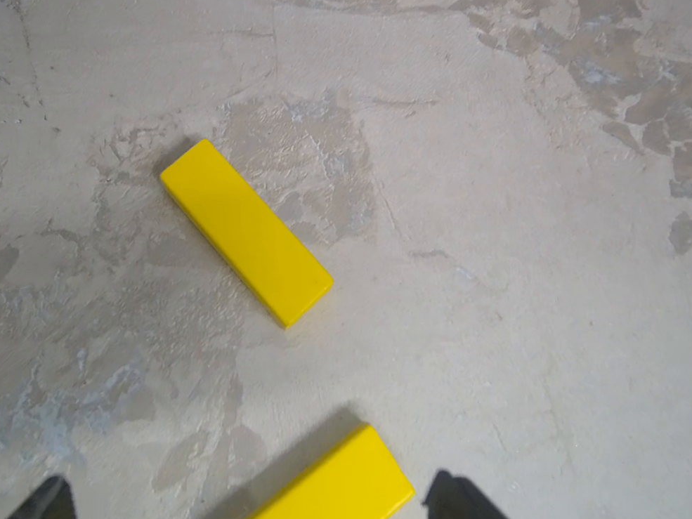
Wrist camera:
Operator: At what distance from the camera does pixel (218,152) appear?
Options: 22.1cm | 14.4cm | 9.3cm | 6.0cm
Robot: 22.1cm
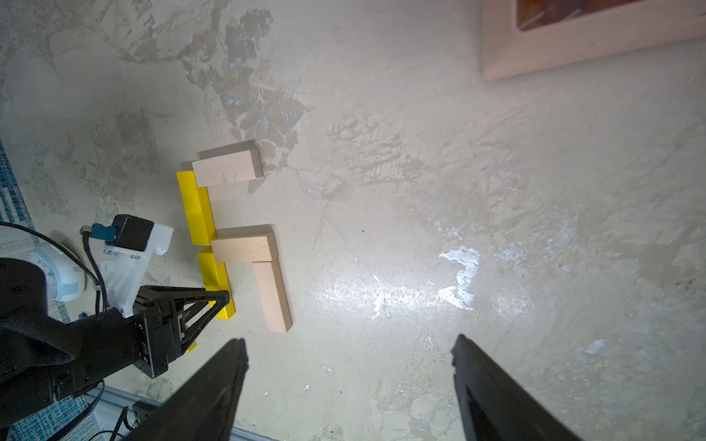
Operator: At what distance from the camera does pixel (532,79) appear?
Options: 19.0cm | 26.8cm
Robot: 19.0cm
